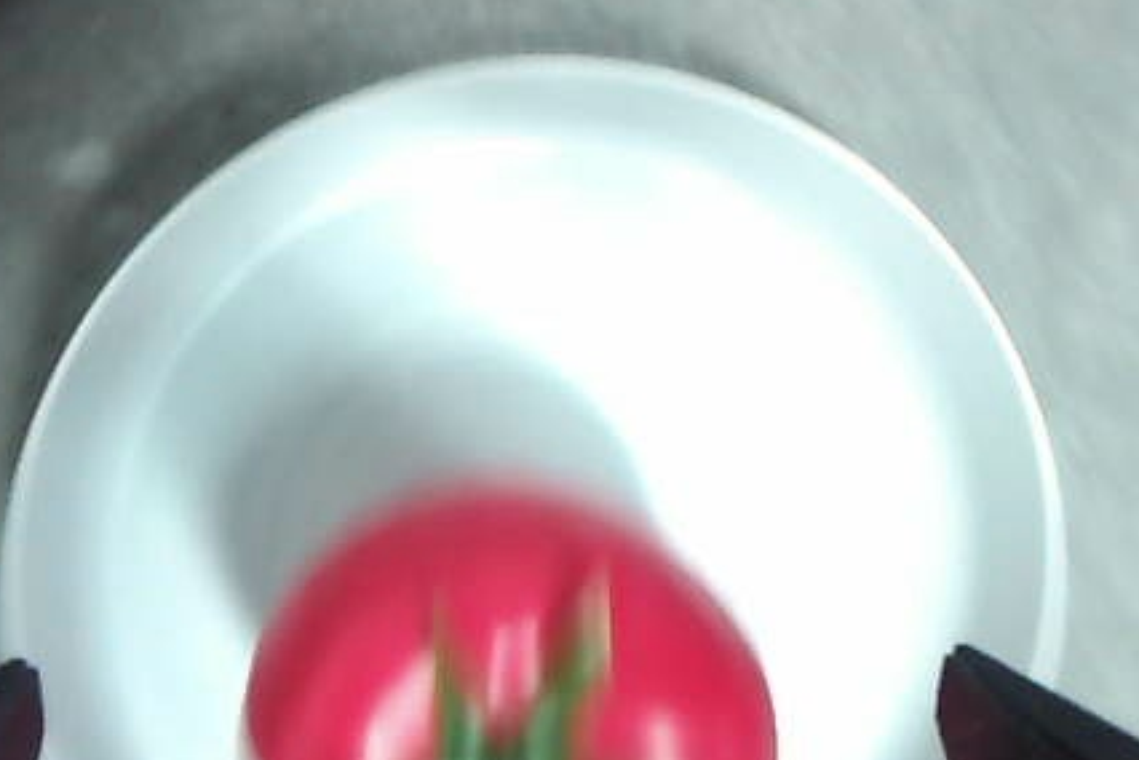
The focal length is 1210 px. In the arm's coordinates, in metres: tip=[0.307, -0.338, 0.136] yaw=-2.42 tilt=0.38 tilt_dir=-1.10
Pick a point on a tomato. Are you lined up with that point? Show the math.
Tomato: at (514, 747)
Where the gripper would land: (473, 616)
Gap right in the picture: about 0.006 m
Gap up in the picture: about -0.017 m
Picture right, in the arm's axes = (cos(yaw), sin(yaw)) = (cos(-2.42), sin(-2.42)) = (-0.751, -0.661)
Picture up, in the arm's axes = (-sin(yaw), cos(yaw)) = (0.661, -0.751)
Move = gap right * picture right + gap up * picture up = 0.006 * (-0.751, -0.661) + (-0.017) * (0.661, -0.751) = (-0.016, 0.009) m
Goal = tip + move = (0.307, -0.338) + (-0.016, 0.009) = (0.291, -0.329) m
Length of the move = sqrt((-0.016)^2 + 0.009^2) = 0.018 m
Lined up (within 0.02 m)? 0.018 < 0.02, so yes
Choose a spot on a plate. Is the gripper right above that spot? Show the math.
Plate: at (688, 314)
Where the gripper would land: (473, 616)
Gap right in the picture: about 0.045 m
Gap up in the picture: about 0.045 m
Picture right, in the arm's axes = (cos(yaw), sin(yaw)) = (cos(-2.42), sin(-2.42)) = (-0.751, -0.661)
Picture up, in the arm's axes = (-sin(yaw), cos(yaw)) = (0.661, -0.751)
Move = gap right * picture right + gap up * picture up = 0.045 * (-0.751, -0.661) + 0.045 * (0.661, -0.751) = (-0.004, -0.064) m
Goal = tip + move = (0.307, -0.338) + (-0.004, -0.064) = (0.303, -0.402) m
Length of the move = sqrt((-0.004)^2 + (-0.064)^2) = 0.064 m
Lined up (within 0.02 m)? 0.064 >= 0.02, so no
